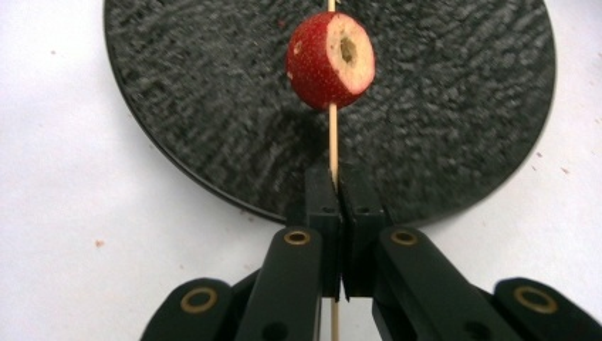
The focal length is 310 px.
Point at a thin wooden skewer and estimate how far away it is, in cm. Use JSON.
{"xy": [331, 139], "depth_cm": 9.9}
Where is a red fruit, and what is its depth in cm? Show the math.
Pixel: (320, 60)
Opposite edges: (287, 60), (374, 60)
Apparent span = 374 - 287 = 87 px
True span: about 2.7 cm
Depth = focal length * true span / apparent span = 310 * 2.7 / 87 = 9.6 cm
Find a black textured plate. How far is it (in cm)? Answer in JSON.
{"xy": [460, 107], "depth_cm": 14.5}
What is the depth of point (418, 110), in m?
0.144
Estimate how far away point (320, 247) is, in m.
0.068
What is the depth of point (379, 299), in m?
0.075
